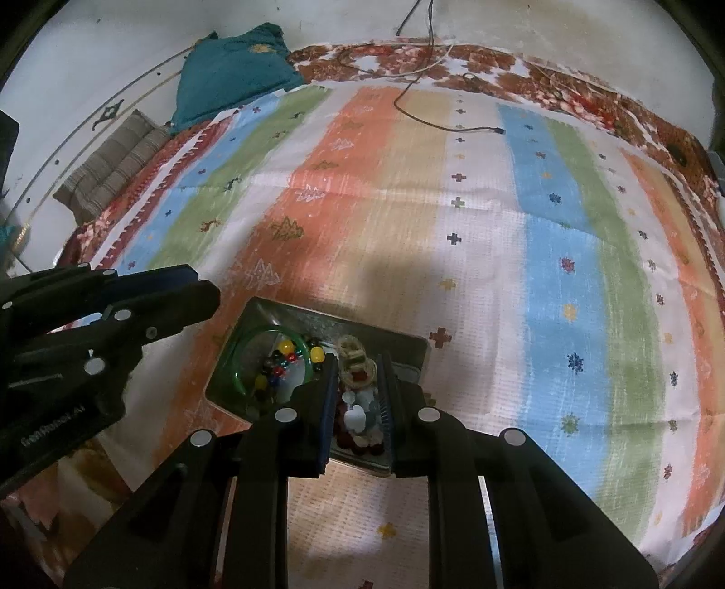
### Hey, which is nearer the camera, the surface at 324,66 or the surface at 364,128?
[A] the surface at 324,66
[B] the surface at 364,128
B

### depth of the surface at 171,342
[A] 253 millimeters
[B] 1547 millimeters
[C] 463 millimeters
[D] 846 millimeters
A

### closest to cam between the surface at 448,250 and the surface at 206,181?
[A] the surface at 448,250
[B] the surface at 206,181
A

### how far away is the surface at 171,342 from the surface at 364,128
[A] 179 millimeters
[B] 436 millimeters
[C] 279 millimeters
B

